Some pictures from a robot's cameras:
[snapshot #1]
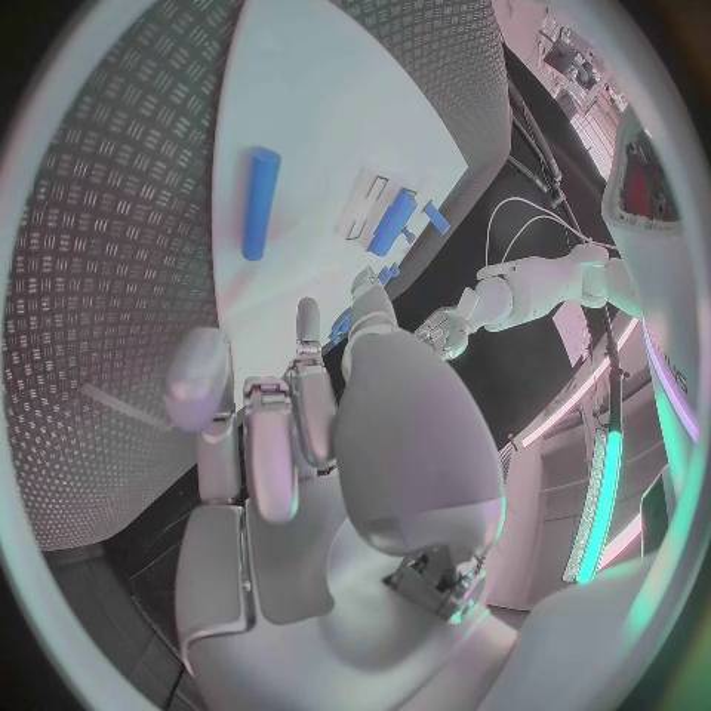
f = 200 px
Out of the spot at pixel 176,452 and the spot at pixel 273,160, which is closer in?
spot at pixel 273,160
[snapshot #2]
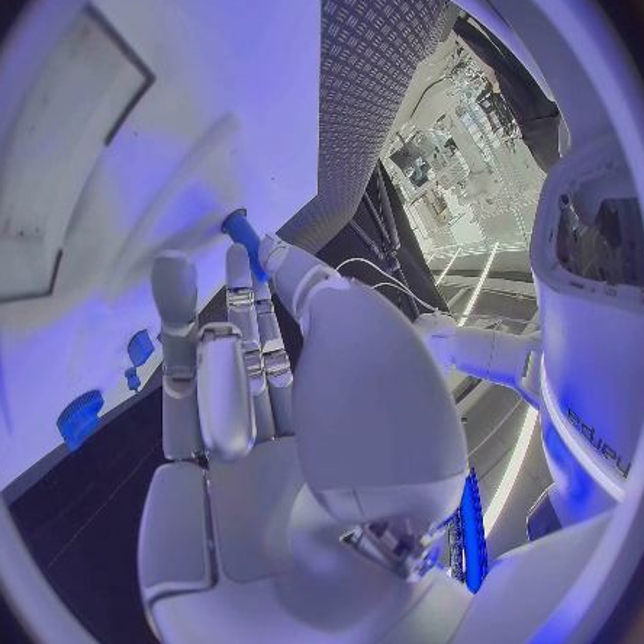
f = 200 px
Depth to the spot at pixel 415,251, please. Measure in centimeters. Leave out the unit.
131.3
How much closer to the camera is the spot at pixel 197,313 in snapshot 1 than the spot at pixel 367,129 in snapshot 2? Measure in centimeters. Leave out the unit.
3.3
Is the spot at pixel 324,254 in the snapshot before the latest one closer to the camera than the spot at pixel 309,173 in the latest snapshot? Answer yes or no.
No
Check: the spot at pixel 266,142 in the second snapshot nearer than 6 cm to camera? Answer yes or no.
No
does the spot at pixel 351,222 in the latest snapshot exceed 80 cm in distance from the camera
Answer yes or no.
No
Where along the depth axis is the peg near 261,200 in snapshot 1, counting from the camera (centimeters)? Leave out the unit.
8.2
